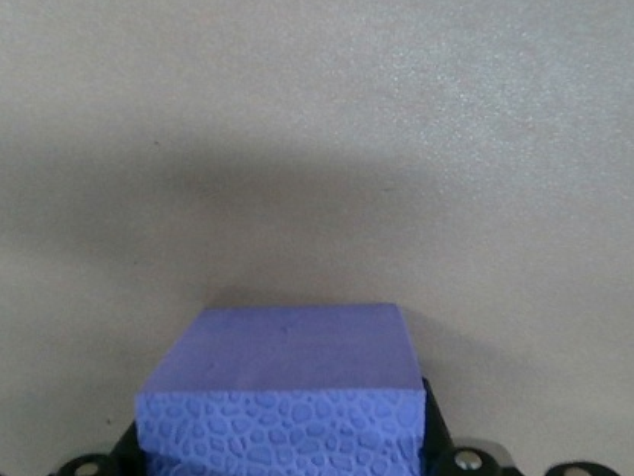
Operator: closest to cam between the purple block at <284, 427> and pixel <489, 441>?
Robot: The purple block at <284, 427>.
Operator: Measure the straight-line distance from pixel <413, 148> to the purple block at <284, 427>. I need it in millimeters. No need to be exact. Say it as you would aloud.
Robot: Eighty-two millimetres.
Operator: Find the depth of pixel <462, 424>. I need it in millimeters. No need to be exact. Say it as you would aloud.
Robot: One hundred seventy-eight millimetres.
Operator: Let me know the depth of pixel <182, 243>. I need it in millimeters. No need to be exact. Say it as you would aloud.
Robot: One hundred seventy-one millimetres.
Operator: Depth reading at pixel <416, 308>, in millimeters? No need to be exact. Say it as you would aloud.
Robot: One hundred seventy-two millimetres.
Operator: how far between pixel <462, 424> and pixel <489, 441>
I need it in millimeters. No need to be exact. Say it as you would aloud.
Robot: Nine millimetres.
